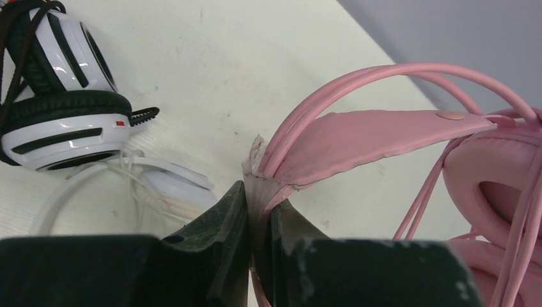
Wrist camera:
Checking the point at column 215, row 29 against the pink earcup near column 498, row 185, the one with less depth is the pink earcup near column 498, row 185.
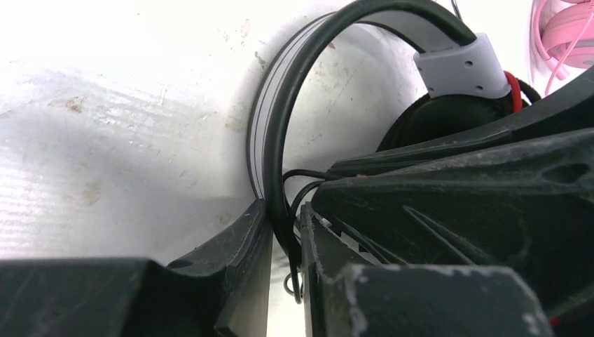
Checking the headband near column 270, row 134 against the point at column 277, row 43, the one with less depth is the headband near column 270, row 134.
